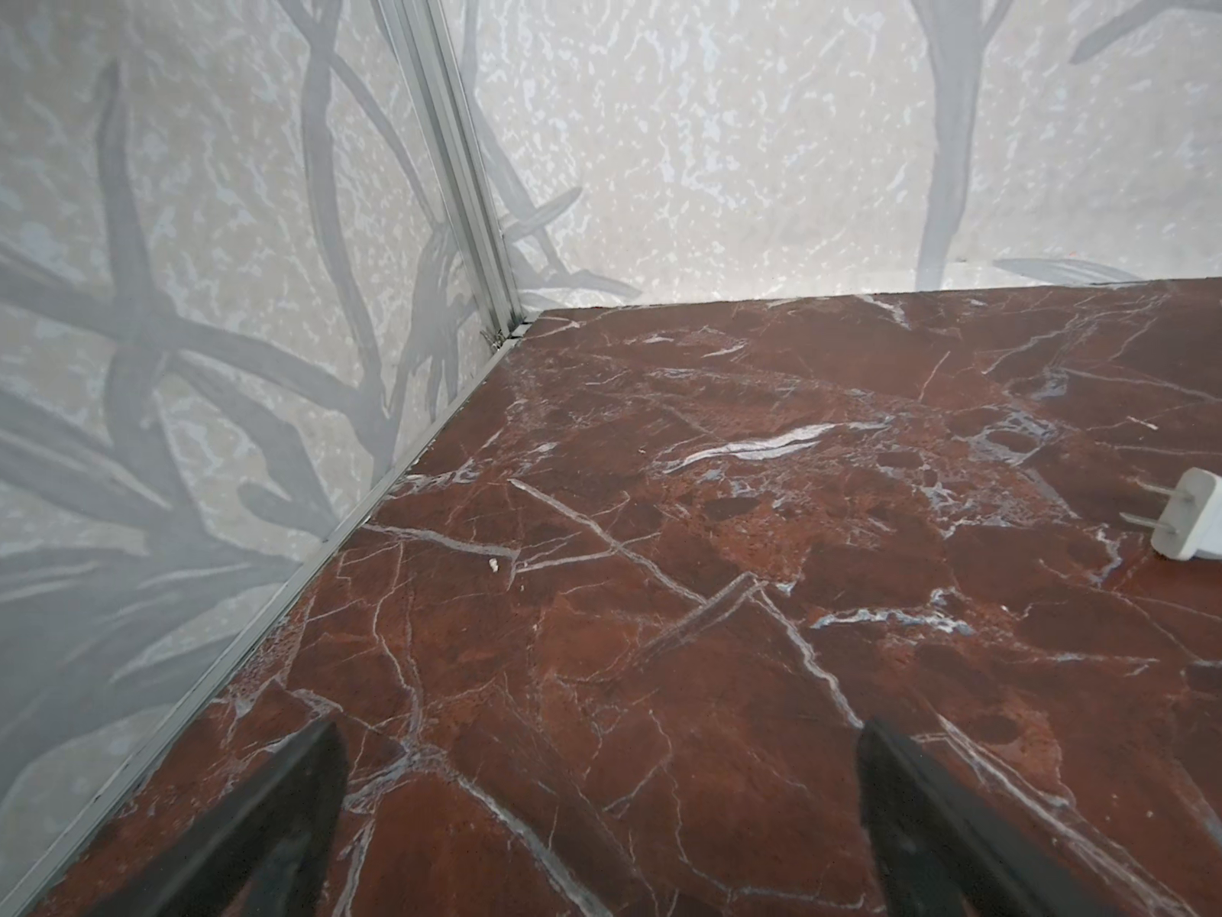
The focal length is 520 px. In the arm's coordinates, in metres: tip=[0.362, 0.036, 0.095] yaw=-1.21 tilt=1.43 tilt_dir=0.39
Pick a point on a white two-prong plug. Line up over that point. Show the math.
White two-prong plug: at (1213, 532)
Where the gripper would land: below the picture
Gap right in the picture ≈ 0.212 m
Gap up in the picture ≈ 0.086 m
Picture right, in the arm's axes = (cos(yaw), sin(yaw)) = (cos(-1.21), sin(-1.21)) = (0.353, -0.936)
Picture up, in the arm's axes = (-sin(yaw), cos(yaw)) = (0.936, 0.353)
Move = gap right × picture right + gap up × picture up = 0.212 × (0.353, -0.936) + 0.086 × (0.936, 0.353) = (0.155, -0.168) m
New position = tip + move = (0.362, 0.036) + (0.155, -0.168) = (0.517, -0.132) m
Distance to move = √(0.155² + (-0.168)²) = 0.229 m
Already lined up (within 0.02 m)? 0.229 ≥ 0.02, so no
